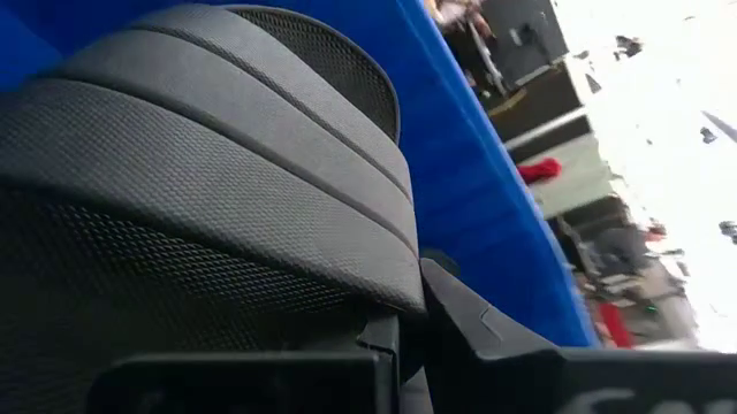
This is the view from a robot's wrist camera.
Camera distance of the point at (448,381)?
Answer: ~68 millimetres
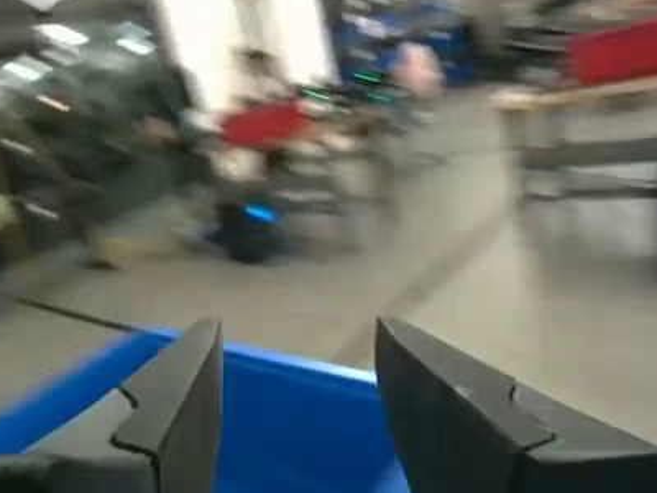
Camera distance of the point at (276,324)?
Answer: ~2890 millimetres
